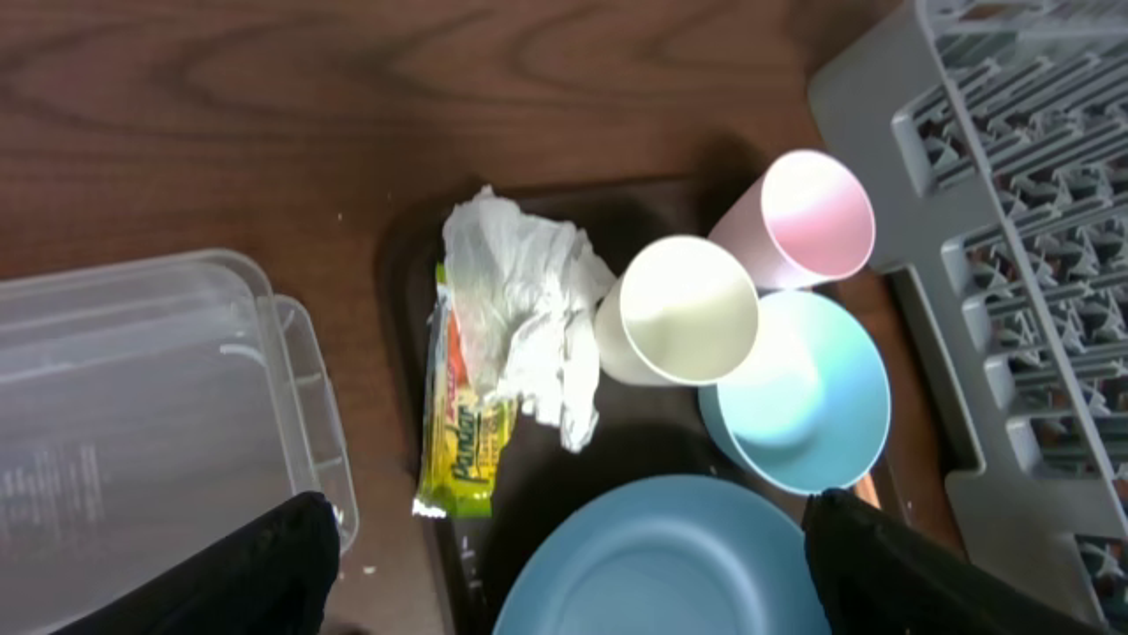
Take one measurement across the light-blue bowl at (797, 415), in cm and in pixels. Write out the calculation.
True size ~ 11.3 cm
Edges: (755, 472), (858, 324)
Size in the image = sqrt((858 - 755)**2 + (472 - 324)**2) = 180 px
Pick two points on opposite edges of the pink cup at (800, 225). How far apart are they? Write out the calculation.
True size ~ 7.4 cm
Edges: (757, 182), (850, 274)
Size in the image = sqrt((850 - 757)**2 + (274 - 182)**2) = 131 px
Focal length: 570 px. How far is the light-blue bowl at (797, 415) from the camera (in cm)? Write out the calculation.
Depth = focal length * true size / size in the image = 570 * 11.3 / 180 = 35.8 cm
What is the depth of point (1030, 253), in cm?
44.8
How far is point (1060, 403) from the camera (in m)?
0.336
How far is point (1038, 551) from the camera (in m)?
0.356
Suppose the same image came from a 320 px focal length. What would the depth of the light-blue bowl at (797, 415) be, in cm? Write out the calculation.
Depth = focal length * true size / size in the image = 320 * 11.3 / 180 = 20.1 cm
